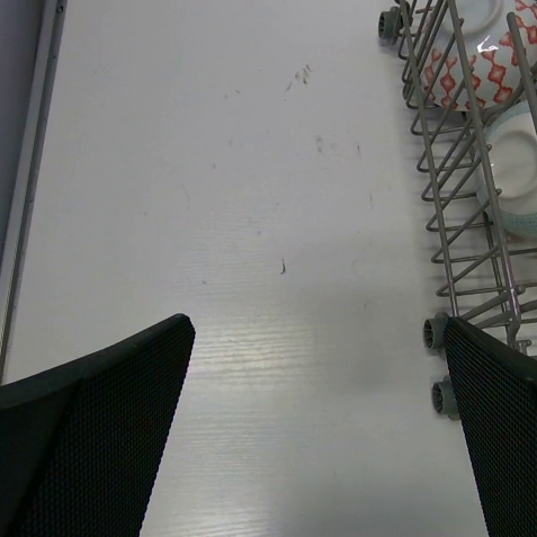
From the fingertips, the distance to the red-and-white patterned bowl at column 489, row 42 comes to 316 millimeters.
